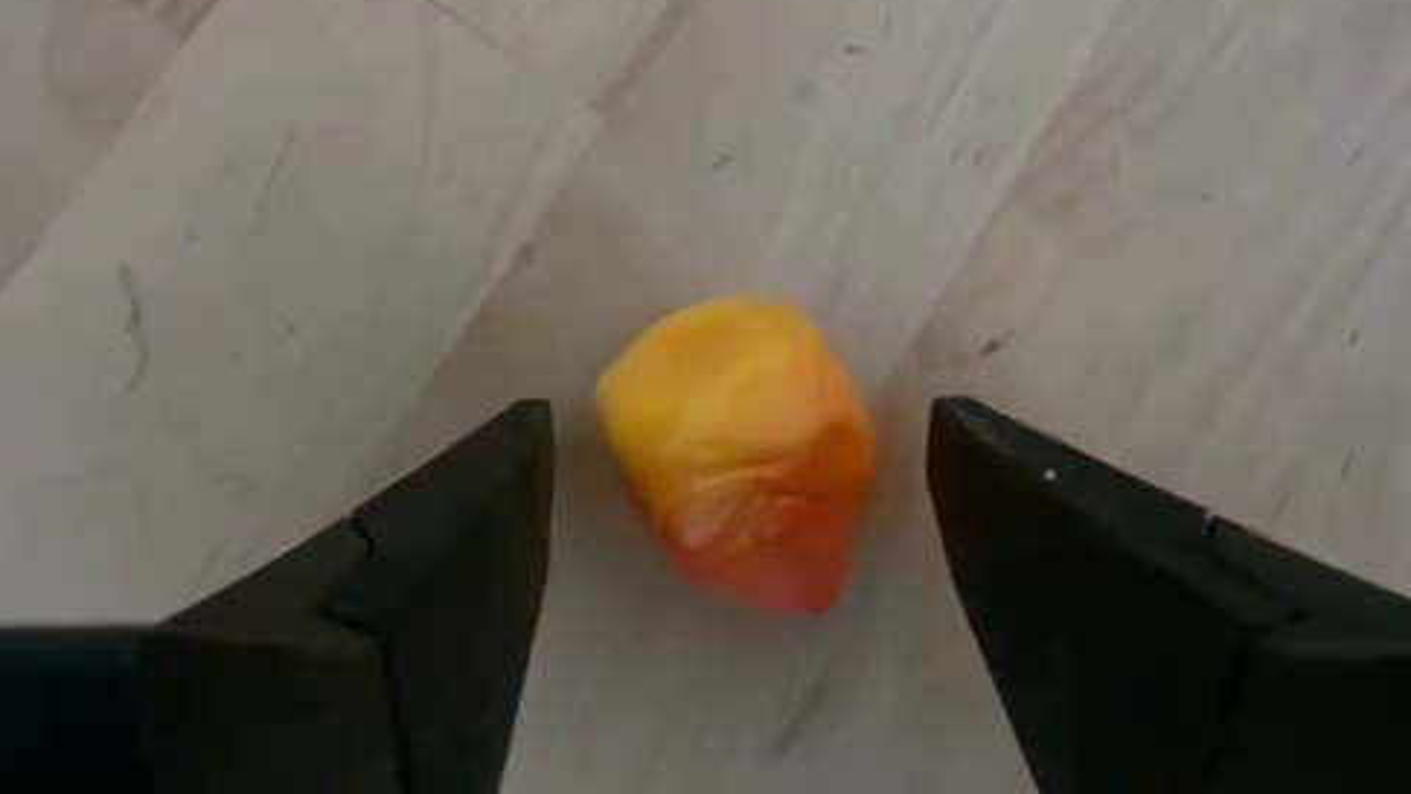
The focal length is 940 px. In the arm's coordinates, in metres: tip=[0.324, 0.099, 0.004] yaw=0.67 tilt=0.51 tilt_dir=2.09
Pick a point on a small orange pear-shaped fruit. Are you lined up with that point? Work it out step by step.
Small orange pear-shaped fruit: pixel (731, 405)
Going straight down, the gripper lands at: (738, 439)
Offset right in the picture ≈ -0.004 m
Offset up in the picture ≈ 0.003 m
Picture right, in the arm's axes = (cos(yaw), sin(yaw)) = (cos(0.67), sin(0.67)) = (0.784, 0.621)
Picture up, in the arm's axes = (-sin(yaw), cos(yaw)) = (-0.621, 0.784)
Move = offset right × picture right + offset up × picture up = -0.004 × (0.784, 0.621) + 0.003 × (-0.621, 0.784) = (-0.005, 0.000) m
New position = tip + move = (0.324, 0.099) + (-0.005, 0.000) = (0.319, 0.099) m
Length of the move = √((-0.005)² + 0.000²) = 0.005 m
Lined up (within 0.02 m)? 0.005 < 0.02, so yes
